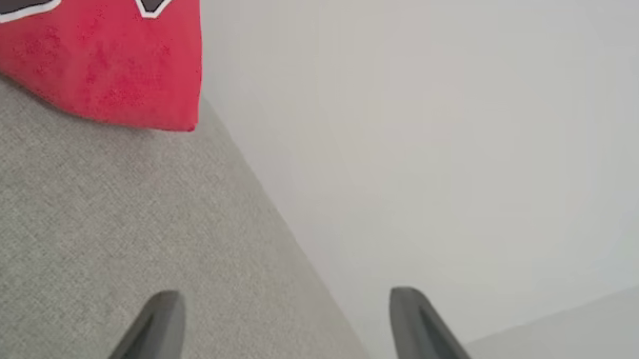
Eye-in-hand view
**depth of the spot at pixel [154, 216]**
26.1 cm

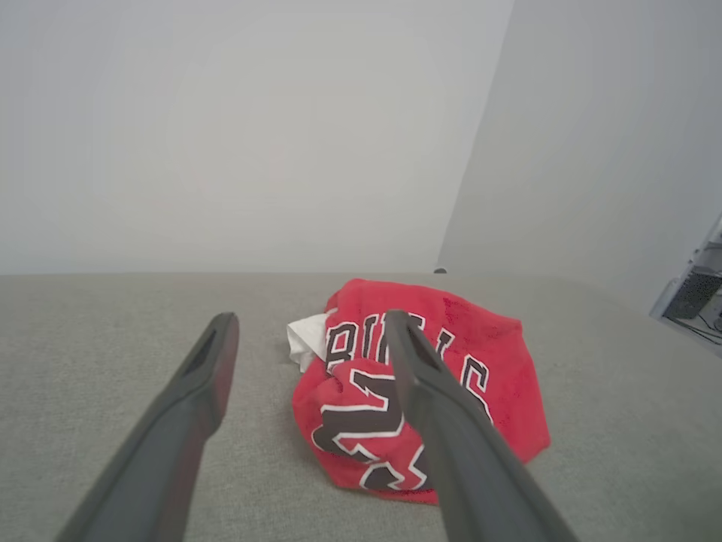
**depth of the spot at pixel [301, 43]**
53.6 cm

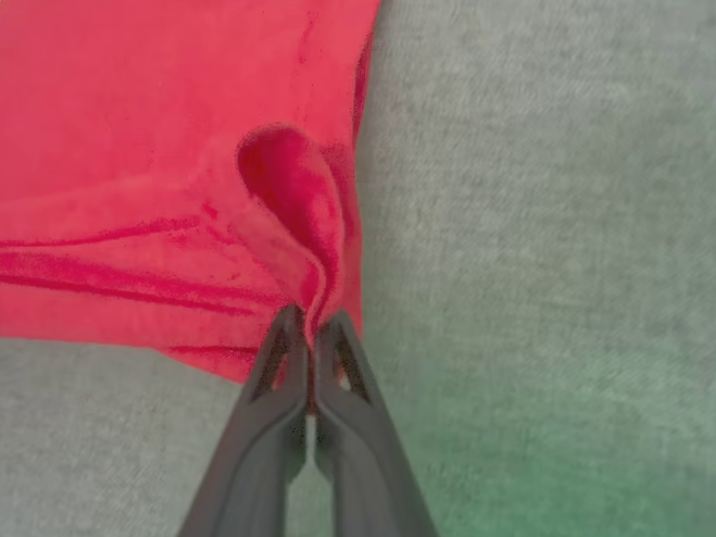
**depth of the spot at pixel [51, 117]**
14.9 cm

